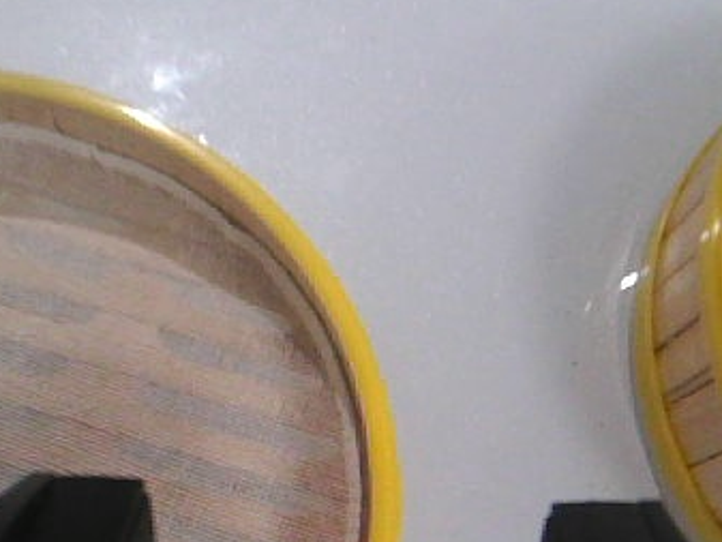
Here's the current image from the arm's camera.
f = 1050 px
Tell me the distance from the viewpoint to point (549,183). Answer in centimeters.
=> 34.5 centimeters
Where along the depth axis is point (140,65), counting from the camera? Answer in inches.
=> 13.7 inches
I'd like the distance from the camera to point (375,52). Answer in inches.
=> 14.0 inches
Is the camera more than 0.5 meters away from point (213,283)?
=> no
